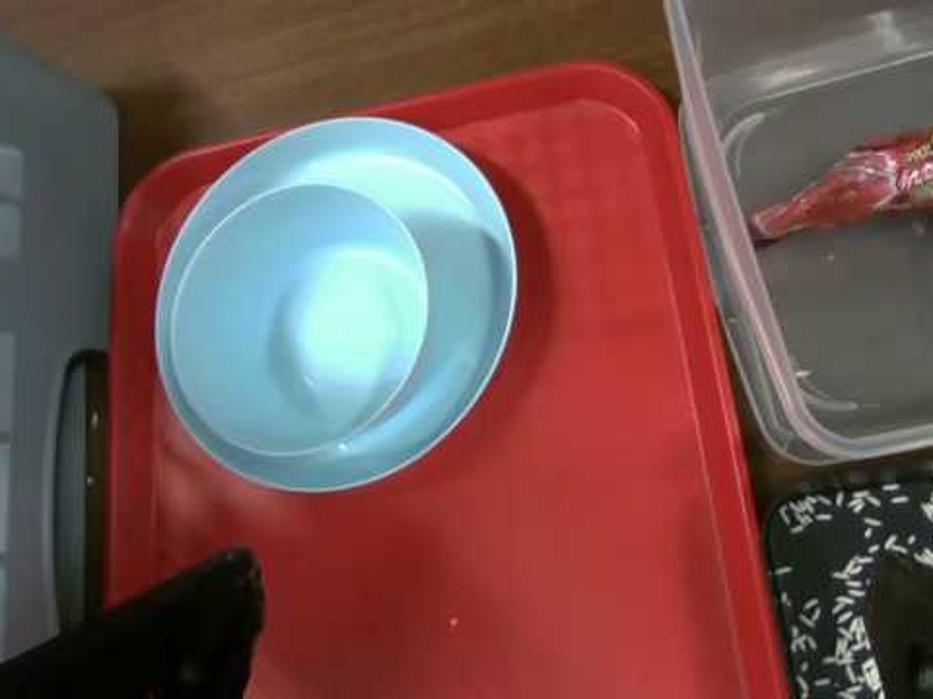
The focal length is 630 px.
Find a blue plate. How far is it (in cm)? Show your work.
Pixel: (372, 156)
Opposite edges: (198, 441), (473, 166)
Size in pixels = √((473 − 198)² + (441 − 166)²) = 389 px
Physical size ≈ 18.4 cm
Distance = focal length × physical size / size in pixels = 630 × 18.4 / 389 = 29.8 cm
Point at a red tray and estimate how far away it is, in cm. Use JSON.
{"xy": [537, 569], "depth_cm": 27.3}
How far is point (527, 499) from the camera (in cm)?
28.0
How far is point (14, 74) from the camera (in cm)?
31.2
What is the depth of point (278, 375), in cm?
31.0
